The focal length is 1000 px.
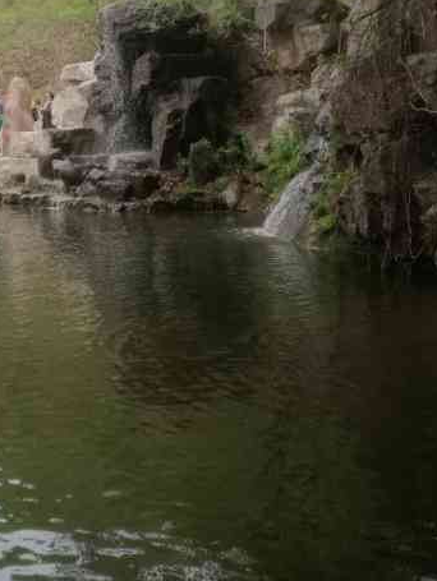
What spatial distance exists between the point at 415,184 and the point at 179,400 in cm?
531

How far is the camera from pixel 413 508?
4.94m

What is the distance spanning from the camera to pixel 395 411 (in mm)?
6334

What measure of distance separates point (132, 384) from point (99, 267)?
5.13m

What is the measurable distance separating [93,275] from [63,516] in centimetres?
667

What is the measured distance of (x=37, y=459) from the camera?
5562 millimetres

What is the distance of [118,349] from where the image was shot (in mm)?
7872

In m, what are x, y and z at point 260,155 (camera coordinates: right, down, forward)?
(0.80, -2.62, 19.16)

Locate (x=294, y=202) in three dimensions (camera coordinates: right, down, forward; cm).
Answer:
(111, -130, 1462)

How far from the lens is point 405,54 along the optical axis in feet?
34.2

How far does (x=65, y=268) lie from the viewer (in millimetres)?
11858

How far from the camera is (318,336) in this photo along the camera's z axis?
8.24 metres

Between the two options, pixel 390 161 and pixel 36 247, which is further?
pixel 36 247

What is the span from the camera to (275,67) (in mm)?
20692

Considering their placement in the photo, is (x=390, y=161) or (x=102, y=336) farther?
(x=390, y=161)

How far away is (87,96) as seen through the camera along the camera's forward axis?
27.1 metres

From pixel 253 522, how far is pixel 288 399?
191 cm

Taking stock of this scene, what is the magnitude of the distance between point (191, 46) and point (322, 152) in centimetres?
816

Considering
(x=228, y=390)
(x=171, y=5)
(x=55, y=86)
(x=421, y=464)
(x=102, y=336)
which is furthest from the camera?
(x=55, y=86)

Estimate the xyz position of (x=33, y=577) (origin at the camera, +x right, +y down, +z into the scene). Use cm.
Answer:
(-76, 118, 420)

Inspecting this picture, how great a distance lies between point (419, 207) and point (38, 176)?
44.2ft

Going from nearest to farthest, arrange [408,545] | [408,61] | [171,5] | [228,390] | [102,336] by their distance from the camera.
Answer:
[408,545] < [228,390] < [102,336] < [408,61] < [171,5]

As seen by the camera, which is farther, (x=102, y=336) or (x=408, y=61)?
(x=408, y=61)
